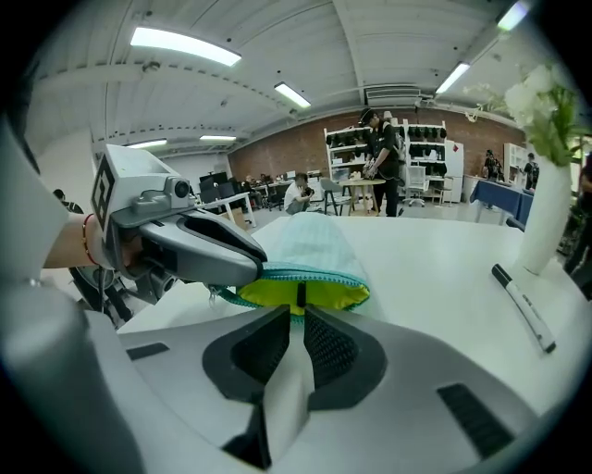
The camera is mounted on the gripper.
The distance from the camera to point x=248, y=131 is 14 feet.
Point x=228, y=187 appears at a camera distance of 8 feet.
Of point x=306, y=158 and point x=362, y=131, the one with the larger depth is point x=306, y=158.
